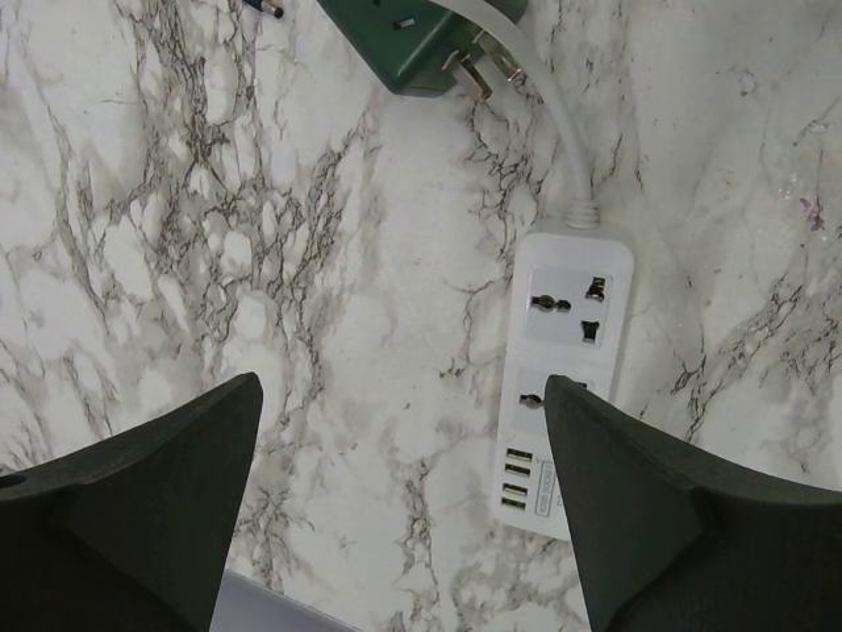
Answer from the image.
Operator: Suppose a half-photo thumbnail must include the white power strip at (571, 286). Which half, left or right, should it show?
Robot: right
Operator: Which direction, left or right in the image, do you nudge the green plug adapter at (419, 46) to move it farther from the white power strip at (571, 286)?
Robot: left
